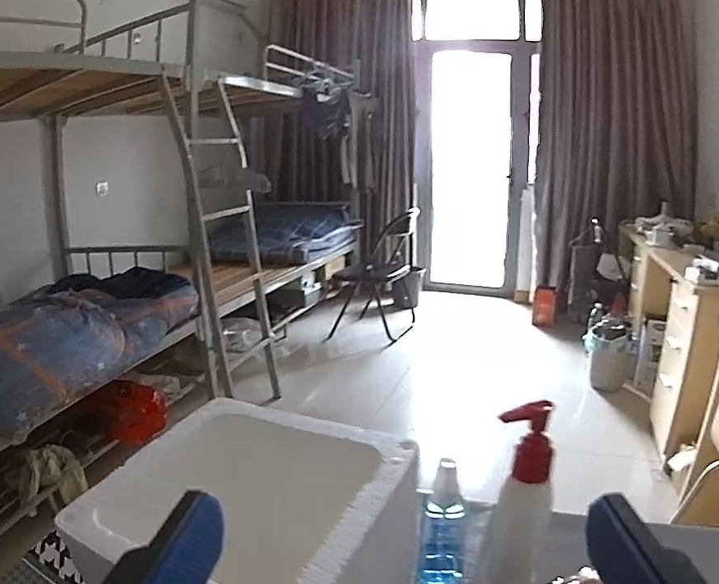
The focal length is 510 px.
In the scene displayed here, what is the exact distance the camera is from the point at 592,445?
1.853 meters

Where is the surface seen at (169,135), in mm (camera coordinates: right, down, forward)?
(-1282, -1076, 3106)

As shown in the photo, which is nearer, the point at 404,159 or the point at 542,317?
the point at 542,317

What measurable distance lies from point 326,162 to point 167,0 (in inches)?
71.00

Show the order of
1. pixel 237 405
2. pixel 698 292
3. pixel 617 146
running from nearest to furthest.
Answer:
pixel 237 405
pixel 698 292
pixel 617 146

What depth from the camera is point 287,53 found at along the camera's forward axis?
2605 mm

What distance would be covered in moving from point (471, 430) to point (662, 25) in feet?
10.462

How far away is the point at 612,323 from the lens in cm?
235.0

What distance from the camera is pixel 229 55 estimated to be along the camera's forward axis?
3.593 meters

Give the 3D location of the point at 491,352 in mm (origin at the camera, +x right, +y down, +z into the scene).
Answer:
(761, 343, 2815)

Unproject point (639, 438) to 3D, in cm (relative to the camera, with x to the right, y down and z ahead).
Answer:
(121.0, 60.8, 185.9)

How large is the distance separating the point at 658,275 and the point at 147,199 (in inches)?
117.75

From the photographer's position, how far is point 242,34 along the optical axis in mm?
3686

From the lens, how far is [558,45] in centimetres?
313.3

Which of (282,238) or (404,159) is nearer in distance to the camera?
(282,238)

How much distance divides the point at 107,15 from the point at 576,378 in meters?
3.435

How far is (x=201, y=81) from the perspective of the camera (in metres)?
1.897

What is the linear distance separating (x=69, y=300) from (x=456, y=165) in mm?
3051

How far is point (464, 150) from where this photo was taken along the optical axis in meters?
3.735

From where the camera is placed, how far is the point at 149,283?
6.335 ft

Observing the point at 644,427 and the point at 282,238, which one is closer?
the point at 644,427

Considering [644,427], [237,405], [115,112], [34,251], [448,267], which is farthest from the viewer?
[448,267]

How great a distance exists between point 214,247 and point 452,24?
246.3 cm
